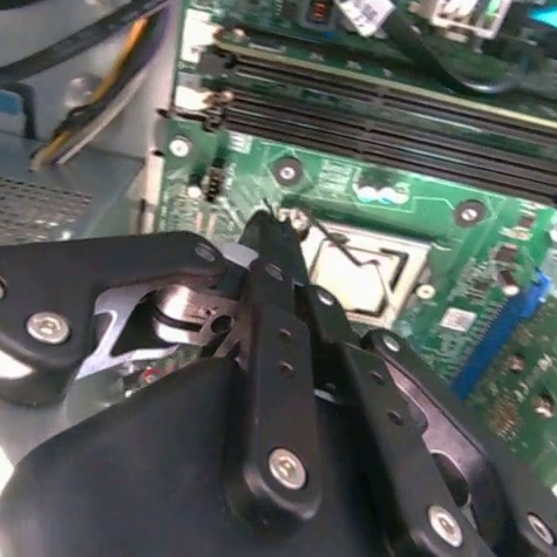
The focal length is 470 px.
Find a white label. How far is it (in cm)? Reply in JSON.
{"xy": [457, 319], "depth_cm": 21.7}
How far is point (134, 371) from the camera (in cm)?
25.0
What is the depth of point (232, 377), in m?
0.09
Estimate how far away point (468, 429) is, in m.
0.10
